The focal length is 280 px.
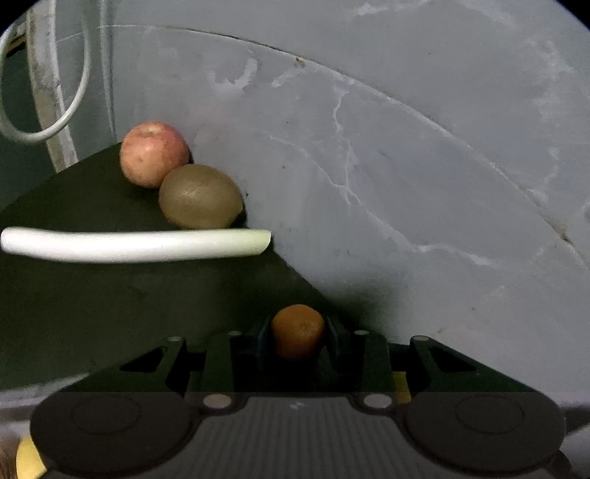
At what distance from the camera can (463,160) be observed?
0.301ft

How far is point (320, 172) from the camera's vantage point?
0.487 feet

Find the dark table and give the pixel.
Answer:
[92,302]

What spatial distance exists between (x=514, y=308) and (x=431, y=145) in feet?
0.290

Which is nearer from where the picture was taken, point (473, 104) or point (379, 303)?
point (473, 104)

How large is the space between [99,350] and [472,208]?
8.76 inches

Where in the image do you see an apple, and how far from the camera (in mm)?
(154, 154), 193 mm

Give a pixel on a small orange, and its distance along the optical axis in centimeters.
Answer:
[298,329], 13.5 centimeters

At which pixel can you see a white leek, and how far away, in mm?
[132,245], 164 mm

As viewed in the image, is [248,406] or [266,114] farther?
[266,114]

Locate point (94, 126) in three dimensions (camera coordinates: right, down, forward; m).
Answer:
(-0.407, -0.259, 0.388)

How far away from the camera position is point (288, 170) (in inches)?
6.45

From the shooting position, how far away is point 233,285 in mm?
190

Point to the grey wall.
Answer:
[405, 165]

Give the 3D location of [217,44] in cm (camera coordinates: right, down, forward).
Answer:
(-5.5, -14.5, 14.0)

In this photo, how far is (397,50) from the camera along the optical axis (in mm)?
83

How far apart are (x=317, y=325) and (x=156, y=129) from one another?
20.7 cm

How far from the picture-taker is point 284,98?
0.440ft

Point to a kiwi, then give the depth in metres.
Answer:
[200, 196], 0.179 metres

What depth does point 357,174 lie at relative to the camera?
13.2 centimetres

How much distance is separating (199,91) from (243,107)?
0.058 meters

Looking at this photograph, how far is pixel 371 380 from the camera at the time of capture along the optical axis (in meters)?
0.073

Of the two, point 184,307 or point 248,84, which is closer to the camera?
point 248,84
